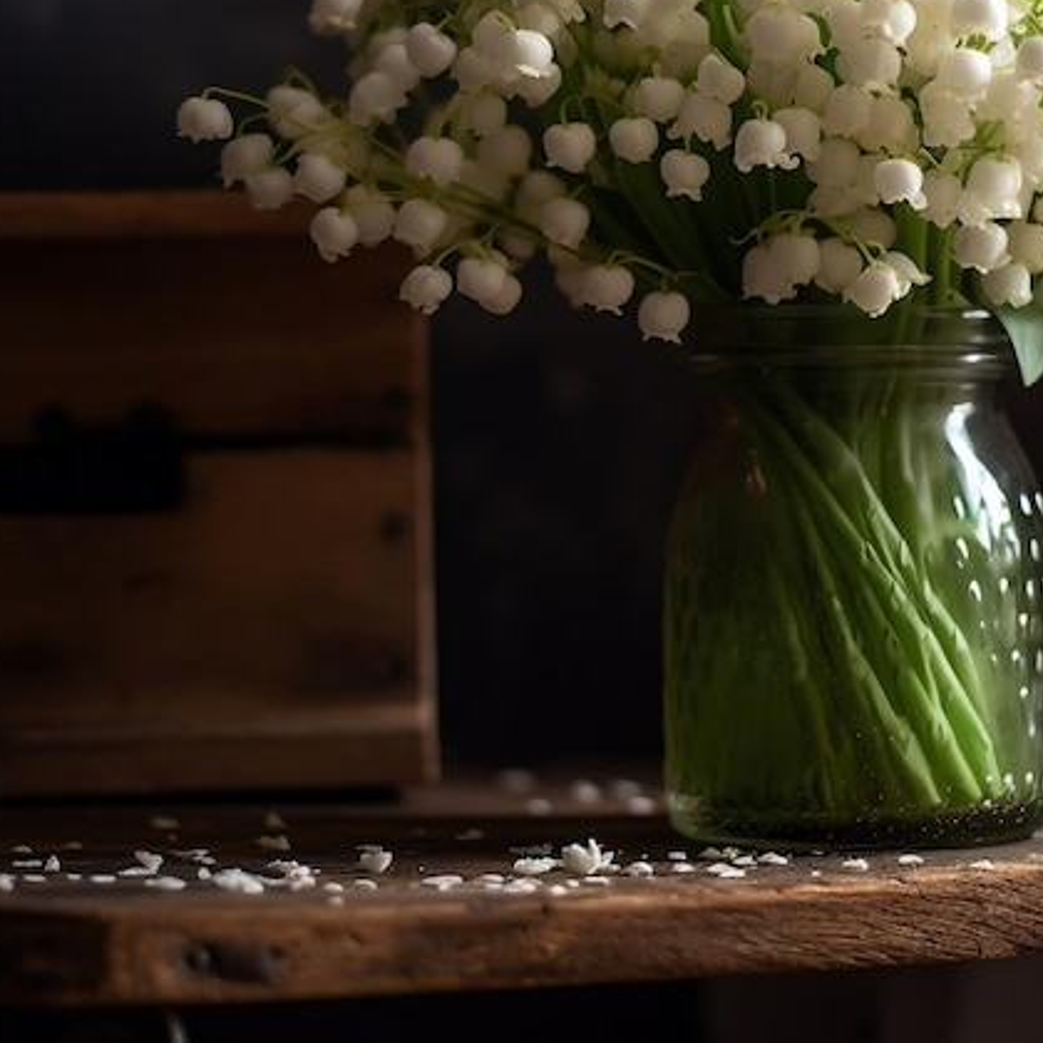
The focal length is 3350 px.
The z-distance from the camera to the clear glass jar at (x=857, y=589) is 77.9 centimeters.
